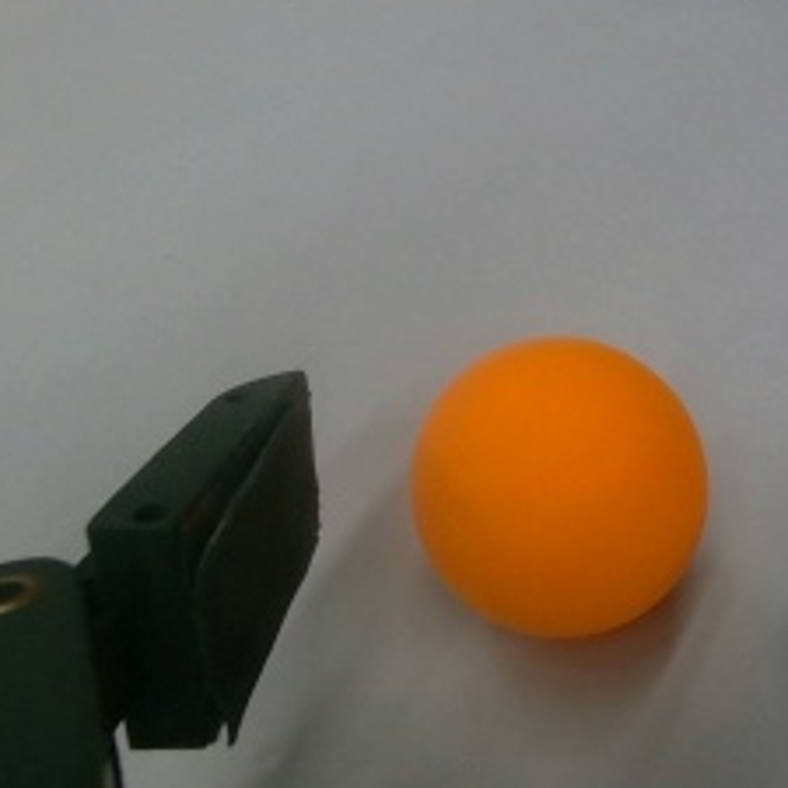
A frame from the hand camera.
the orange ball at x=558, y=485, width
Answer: 0.036 m
